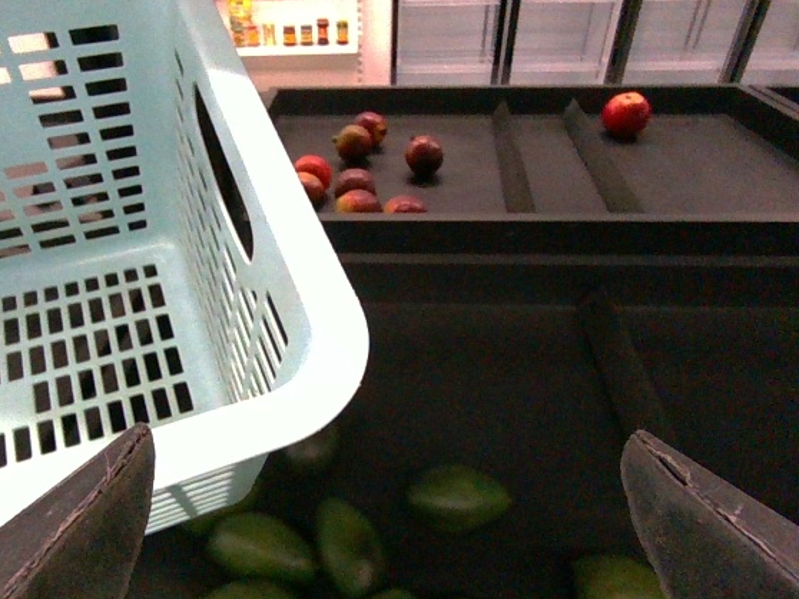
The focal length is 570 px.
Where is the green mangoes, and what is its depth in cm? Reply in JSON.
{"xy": [457, 497], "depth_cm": 49.4}
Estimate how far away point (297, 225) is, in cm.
20.4
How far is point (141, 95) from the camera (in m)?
0.336
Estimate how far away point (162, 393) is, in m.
0.368
